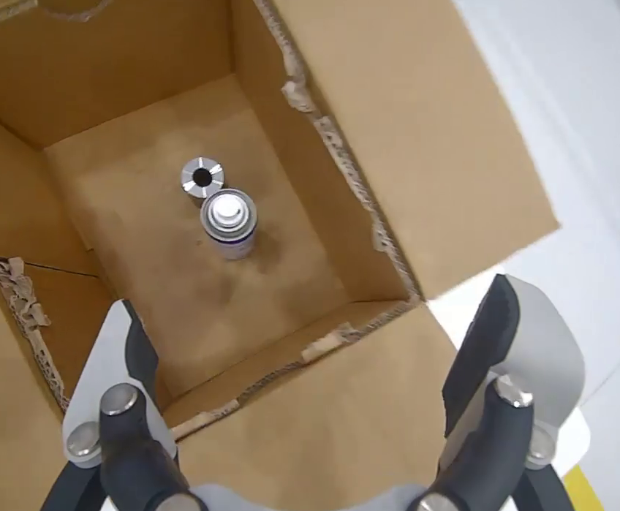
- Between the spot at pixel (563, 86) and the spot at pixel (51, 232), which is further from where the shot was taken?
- The spot at pixel (563, 86).
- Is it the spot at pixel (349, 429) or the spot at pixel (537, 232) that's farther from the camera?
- The spot at pixel (537, 232).
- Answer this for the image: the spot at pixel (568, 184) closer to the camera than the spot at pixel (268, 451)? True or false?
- False.
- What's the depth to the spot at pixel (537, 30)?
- 127cm.
